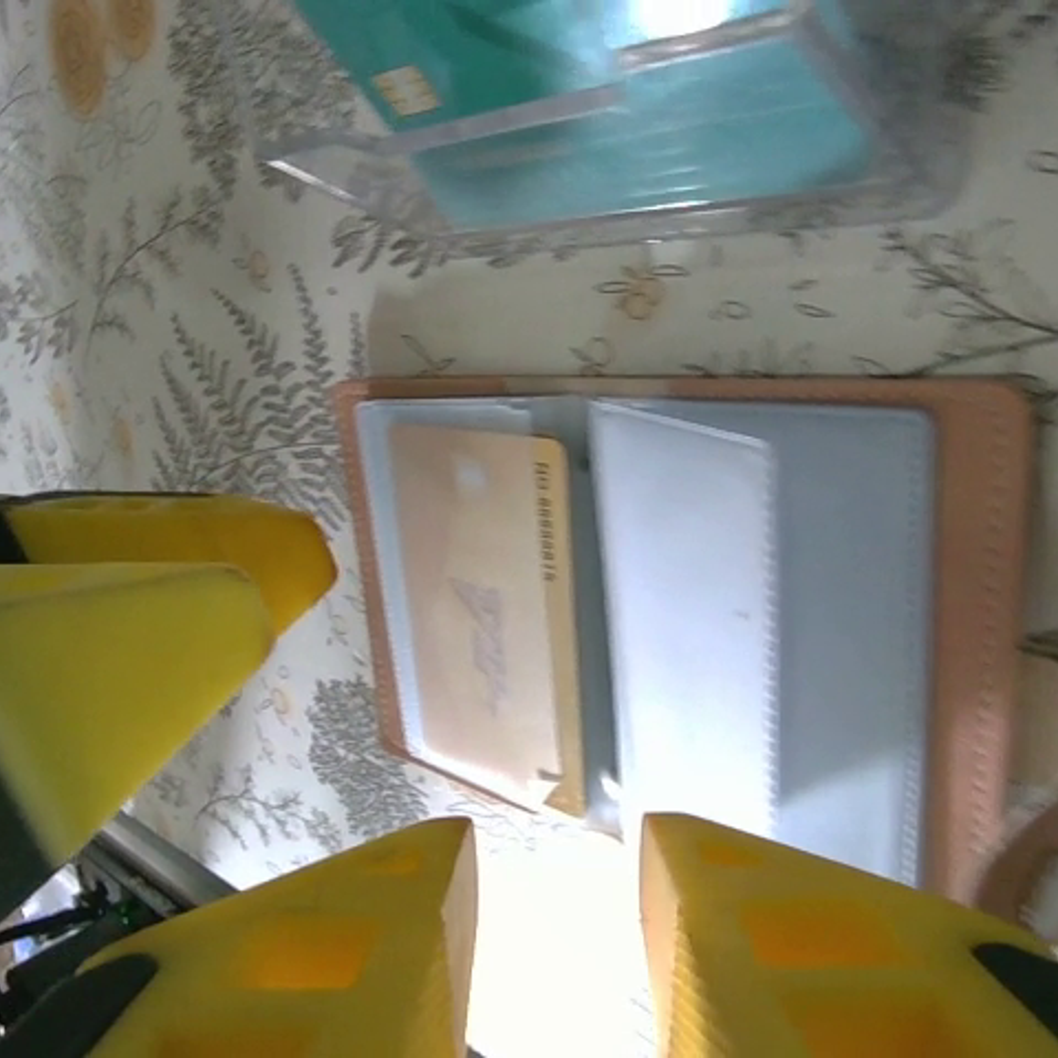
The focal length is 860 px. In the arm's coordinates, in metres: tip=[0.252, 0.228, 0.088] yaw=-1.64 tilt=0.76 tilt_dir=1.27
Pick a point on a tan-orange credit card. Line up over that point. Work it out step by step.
Tan-orange credit card: pixel (466, 483)
Spot straight below the gripper: (831, 661)
Offset right in the image ≈ -0.084 m
Offset up in the image ≈ 0.018 m
Image right, in the arm's axes = (cos(yaw), sin(yaw)) = (cos(-1.64), sin(-1.64)) = (-0.069, -0.998)
Image up, in the arm's axes = (-sin(yaw), cos(yaw)) = (0.998, -0.069)
Move = offset right × image right + offset up × image up = -0.084 × (-0.069, -0.998) + 0.018 × (0.998, -0.069) = (0.024, 0.083) m
New position = tip + move = (0.252, 0.228) + (0.024, 0.083) = (0.276, 0.311) m
Distance to move = √(0.024² + 0.083²) = 0.086 m
Lined up already (within 0.02 m)? 0.086 ≥ 0.02, so no
